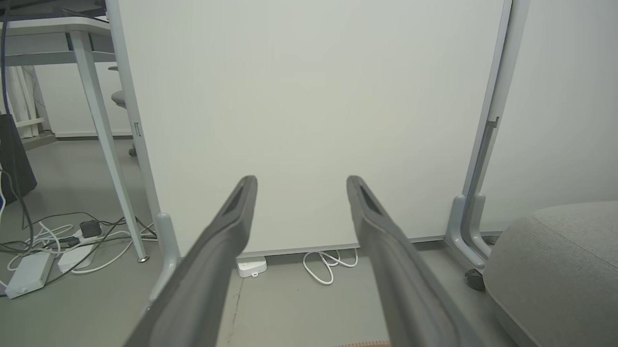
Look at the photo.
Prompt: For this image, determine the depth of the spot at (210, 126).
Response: It's 25 in away.

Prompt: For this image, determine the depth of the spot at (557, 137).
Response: It's 30 in away.

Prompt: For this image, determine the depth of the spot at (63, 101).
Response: It's 105 in away.

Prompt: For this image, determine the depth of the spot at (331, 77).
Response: It's 24 in away.

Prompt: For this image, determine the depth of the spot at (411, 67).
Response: It's 25 in away.

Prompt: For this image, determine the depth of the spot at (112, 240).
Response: It's 38 in away.

